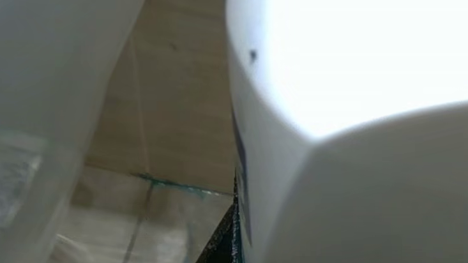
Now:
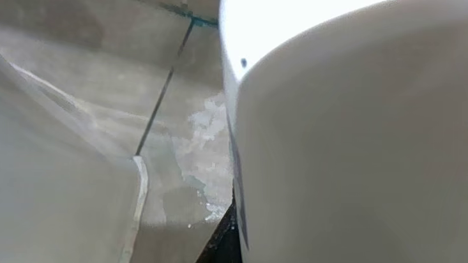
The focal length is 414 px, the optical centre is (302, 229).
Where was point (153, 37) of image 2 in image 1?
[127, 195]
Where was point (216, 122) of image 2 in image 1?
[172, 250]
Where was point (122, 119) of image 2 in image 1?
[108, 253]
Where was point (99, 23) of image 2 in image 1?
[89, 189]
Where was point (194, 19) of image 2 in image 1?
[154, 181]
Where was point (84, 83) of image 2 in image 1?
[81, 231]
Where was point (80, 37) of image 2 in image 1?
[77, 199]
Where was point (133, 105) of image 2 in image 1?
[115, 243]
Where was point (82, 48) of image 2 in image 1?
[78, 207]
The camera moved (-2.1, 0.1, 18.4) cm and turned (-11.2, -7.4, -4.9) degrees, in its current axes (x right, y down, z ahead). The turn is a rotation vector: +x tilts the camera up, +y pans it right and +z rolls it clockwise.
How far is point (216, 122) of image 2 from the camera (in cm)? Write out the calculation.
Same point in image 1: (172, 250)
Lens distortion: small
Without the rotation = (172, 250) rotated by (11.2, 7.4, 4.9) degrees = (230, 160)
Parallax in y = 160 - 122 = 38 px
Pixels from centre = 160 - 229 = -69 px
Depth = (focal length · move down - pixels from centre · move ahead) / parallax = (414 · 0.1 - (-69) · 18.4) / 38 = (41.4 - (-1269.6)) / 38 = 1311 / 38 = 34.5 cm
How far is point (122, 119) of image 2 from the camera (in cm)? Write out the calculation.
Same point in image 1: (108, 253)
Lens distortion: small
Without the rotation = (108, 253) rotated by (11.2, 7.4, 4.9) degrees = (170, 159)
Parallax in x = 170 - 122 = 48 px
Pixels from centre = 170 - 302 = -132 px
Depth = (focal length · move right - pixels from centre · move ahead) / parallax = (414 · (-2.1) - (-132) · 18.4) / 48 = (-869.4 - (-2428.8)) / 48 = 1559.4 / 48 = 32.5 cm
